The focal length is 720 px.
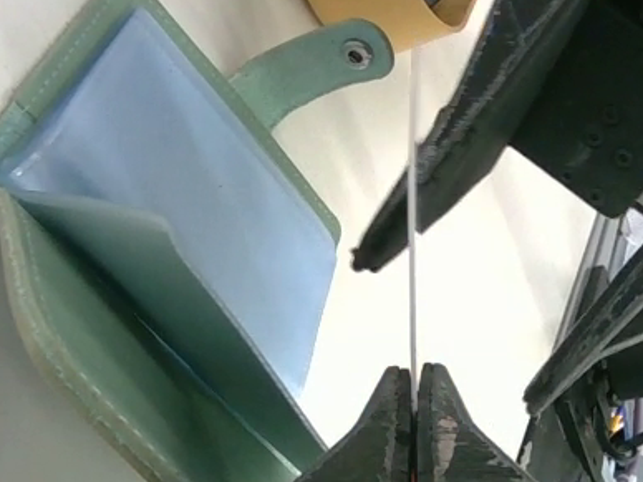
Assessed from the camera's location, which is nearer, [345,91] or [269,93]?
[269,93]

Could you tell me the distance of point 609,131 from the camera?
7.35 inches

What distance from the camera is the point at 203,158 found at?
0.198m

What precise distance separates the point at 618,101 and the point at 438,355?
0.151 meters

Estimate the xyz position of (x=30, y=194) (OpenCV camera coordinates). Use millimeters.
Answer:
(-56, -9, 151)

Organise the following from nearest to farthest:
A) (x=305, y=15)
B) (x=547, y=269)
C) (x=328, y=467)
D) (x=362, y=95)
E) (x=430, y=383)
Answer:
(x=328, y=467) → (x=430, y=383) → (x=305, y=15) → (x=362, y=95) → (x=547, y=269)

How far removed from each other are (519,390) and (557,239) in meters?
0.166

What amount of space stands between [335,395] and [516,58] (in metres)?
0.127

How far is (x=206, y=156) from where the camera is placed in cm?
19.9

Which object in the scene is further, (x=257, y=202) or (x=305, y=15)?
(x=305, y=15)

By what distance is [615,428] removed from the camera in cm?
47.1

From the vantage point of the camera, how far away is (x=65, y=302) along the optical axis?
0.146m

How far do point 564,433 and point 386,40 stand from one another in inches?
11.76

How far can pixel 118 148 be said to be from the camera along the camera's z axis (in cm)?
17.2

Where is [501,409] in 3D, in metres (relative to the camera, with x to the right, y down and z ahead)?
(0.091, 0.085, 0.348)

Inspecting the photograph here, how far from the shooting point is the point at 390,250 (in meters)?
0.156

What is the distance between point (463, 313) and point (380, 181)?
84 millimetres

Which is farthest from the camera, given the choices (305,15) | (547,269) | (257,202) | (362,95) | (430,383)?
(547,269)

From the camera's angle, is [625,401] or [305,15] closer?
[305,15]

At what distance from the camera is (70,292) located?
0.488ft

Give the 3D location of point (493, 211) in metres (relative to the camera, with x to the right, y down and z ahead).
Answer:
(0.098, -0.017, 0.402)

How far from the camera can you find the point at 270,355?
20.2 centimetres

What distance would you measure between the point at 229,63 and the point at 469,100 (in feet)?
0.323
